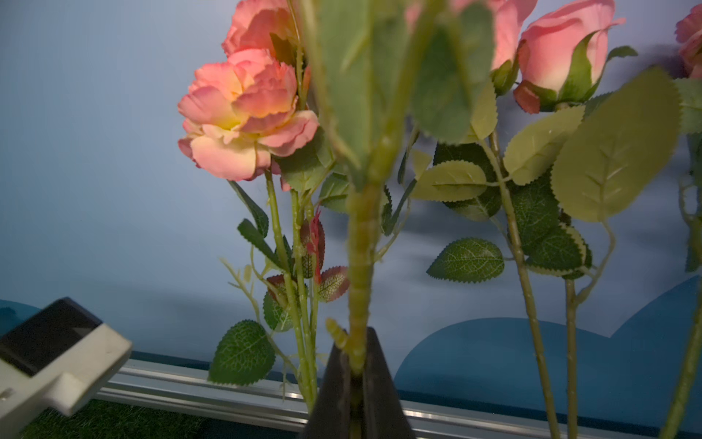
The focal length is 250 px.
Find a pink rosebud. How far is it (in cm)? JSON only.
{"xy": [242, 124], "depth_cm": 11.6}
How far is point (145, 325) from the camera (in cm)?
35.1
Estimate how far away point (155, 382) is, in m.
0.31
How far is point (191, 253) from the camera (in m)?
0.31
